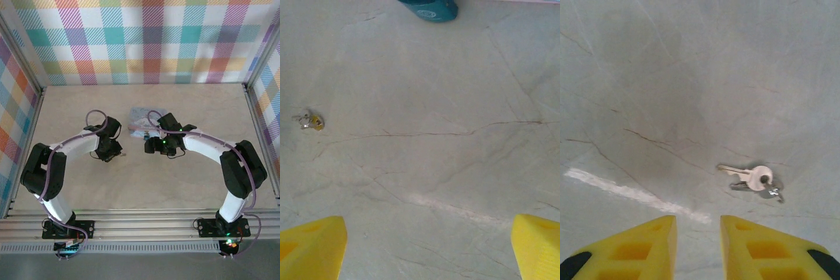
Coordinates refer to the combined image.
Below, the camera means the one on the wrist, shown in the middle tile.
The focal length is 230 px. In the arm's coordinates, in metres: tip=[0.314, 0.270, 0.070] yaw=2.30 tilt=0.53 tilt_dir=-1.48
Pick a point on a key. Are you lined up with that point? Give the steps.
Key: at (311, 121)
Going straight down, the gripper lands at: (466, 183)
Error right in the image ≈ -0.139 m
Error up in the image ≈ 0.037 m
Image right, in the arm's axes = (cos(yaw), sin(yaw)) = (cos(2.30), sin(2.30)) = (-0.666, 0.746)
Image up, in the arm's axes = (-sin(yaw), cos(yaw)) = (-0.746, -0.666)
Move = error right · image right + error up · image up = -0.139 · (-0.666, 0.746) + 0.037 · (-0.746, -0.666) = (0.065, -0.128) m
Goal = tip + move = (0.314, 0.270) + (0.065, -0.128) = (0.379, 0.142) m
Distance to move = √(0.065² + (-0.128)²) = 0.144 m
Lined up (within 0.02 m)? 0.144 ≥ 0.02, so no
